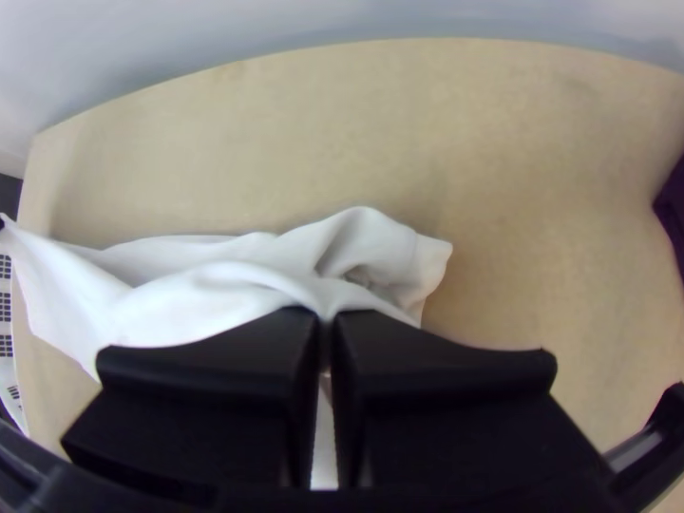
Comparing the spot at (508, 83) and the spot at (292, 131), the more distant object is the spot at (292, 131).
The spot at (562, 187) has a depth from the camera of 7.0 in.
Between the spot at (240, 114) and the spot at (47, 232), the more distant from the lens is the spot at (47, 232).
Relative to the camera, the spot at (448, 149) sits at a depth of 8.0 in.
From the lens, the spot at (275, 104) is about 9.6 in away.
